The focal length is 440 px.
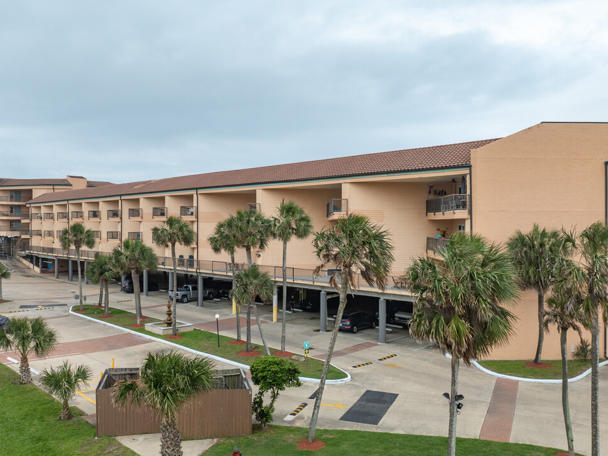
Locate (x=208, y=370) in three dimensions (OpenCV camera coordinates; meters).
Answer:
(-2.91, 4.34, 13.33)

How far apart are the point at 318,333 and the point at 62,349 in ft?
53.9

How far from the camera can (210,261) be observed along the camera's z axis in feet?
136

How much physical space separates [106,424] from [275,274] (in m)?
21.0

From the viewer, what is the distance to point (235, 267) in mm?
39762

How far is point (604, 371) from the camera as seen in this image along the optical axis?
73.1ft

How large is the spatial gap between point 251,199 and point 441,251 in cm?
3603

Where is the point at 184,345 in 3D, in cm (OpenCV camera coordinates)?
(-751, 739, 2751)

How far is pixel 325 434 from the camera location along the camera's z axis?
1513 centimetres

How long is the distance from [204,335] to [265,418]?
1550 centimetres

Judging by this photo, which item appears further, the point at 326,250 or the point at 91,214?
the point at 91,214

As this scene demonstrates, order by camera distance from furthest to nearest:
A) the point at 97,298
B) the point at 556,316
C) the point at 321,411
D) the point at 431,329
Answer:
the point at 97,298, the point at 321,411, the point at 556,316, the point at 431,329

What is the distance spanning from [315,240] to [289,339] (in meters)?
15.7

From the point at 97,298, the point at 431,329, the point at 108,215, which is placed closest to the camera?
the point at 431,329

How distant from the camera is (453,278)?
11385 millimetres

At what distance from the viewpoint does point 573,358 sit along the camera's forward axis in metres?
23.8

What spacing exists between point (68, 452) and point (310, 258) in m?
27.1

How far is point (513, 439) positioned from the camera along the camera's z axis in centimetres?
1486

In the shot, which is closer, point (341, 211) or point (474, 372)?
point (474, 372)

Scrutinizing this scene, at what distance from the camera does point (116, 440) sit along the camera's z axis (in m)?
14.8

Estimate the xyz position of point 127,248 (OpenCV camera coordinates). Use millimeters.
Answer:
(-13568, 1584, 33691)

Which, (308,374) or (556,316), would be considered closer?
(556,316)

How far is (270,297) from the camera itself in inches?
1044
